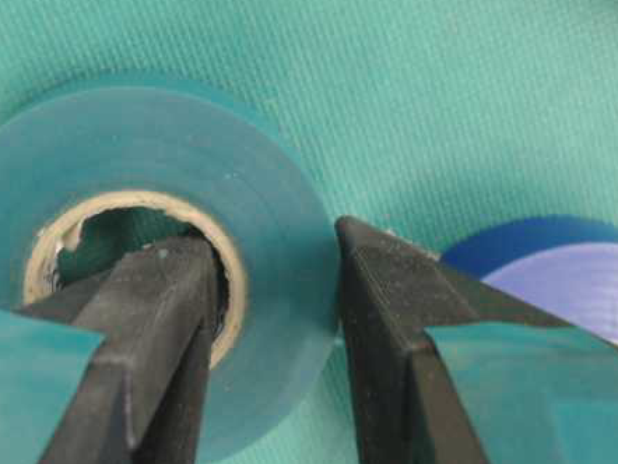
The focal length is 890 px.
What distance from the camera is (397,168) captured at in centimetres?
17.4

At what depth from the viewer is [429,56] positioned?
16.9 centimetres

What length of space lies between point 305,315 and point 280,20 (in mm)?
54

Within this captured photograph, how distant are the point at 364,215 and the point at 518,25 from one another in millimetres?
47

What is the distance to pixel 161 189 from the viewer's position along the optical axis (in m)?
0.15

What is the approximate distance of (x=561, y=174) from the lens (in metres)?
0.18

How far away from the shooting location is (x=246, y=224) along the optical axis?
0.492 ft

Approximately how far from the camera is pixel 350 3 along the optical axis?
0.535 ft

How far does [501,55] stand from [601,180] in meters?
0.03

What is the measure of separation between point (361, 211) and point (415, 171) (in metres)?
0.01

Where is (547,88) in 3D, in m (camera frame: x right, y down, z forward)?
(0.046, -0.028, 0.175)

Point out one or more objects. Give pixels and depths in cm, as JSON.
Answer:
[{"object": "teal tape", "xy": [111, 158], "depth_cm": 14.5}]

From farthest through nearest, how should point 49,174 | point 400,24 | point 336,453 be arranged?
1. point 336,453
2. point 400,24
3. point 49,174

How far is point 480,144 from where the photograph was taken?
0.18 meters

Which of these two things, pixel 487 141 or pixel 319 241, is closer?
pixel 319 241

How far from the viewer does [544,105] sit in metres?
0.18

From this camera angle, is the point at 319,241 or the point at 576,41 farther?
the point at 576,41

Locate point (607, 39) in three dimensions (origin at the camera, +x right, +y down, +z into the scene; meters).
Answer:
(0.058, -0.037, 0.174)
